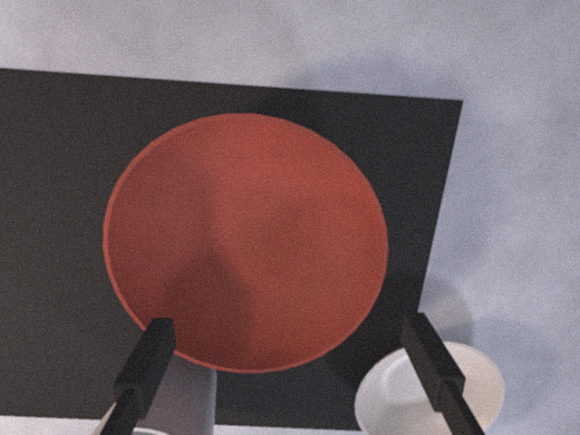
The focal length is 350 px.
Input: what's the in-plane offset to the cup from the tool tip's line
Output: 7.6 cm left, then 11.5 cm down
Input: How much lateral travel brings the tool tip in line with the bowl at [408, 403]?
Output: 11.3 cm right
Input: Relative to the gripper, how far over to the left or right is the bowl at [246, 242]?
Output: 3.2 cm left
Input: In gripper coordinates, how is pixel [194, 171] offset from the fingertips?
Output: 6.4 cm left, then 3.9 cm up, then 12.3 cm forward
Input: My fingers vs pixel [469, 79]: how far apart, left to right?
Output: 12.5 cm right
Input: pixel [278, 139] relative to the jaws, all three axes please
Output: 0.5 cm left, then 6.3 cm up, then 11.0 cm forward
